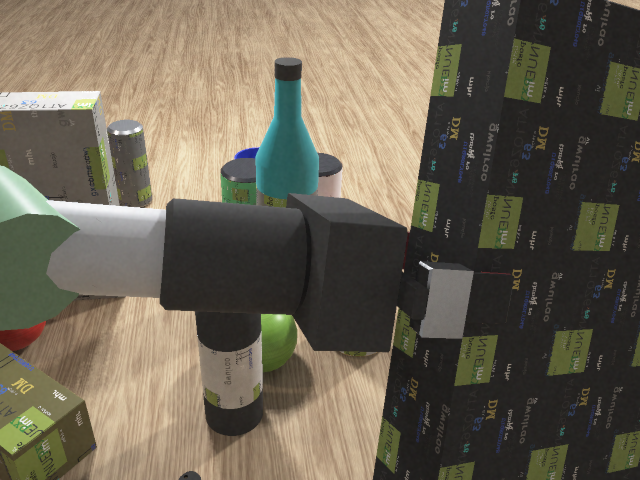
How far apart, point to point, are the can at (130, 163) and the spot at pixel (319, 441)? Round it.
0.53 meters

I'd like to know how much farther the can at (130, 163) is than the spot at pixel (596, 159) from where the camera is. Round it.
0.62 meters

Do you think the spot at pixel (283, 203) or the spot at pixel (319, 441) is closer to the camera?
the spot at pixel (319, 441)

